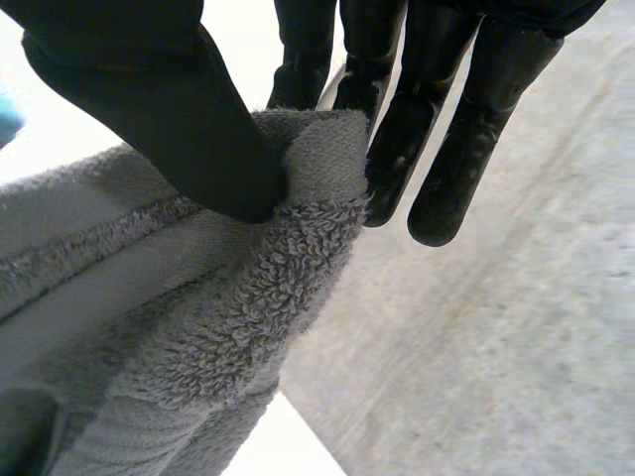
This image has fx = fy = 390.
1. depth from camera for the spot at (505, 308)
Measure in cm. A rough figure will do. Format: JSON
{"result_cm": 68}
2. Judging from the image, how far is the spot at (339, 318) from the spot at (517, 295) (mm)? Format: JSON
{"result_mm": 346}
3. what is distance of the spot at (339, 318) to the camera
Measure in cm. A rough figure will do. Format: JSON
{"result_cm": 83}
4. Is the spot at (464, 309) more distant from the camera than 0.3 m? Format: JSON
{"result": true}
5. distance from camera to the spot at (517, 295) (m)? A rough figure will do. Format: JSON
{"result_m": 0.67}
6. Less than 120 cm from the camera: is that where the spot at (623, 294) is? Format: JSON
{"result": true}
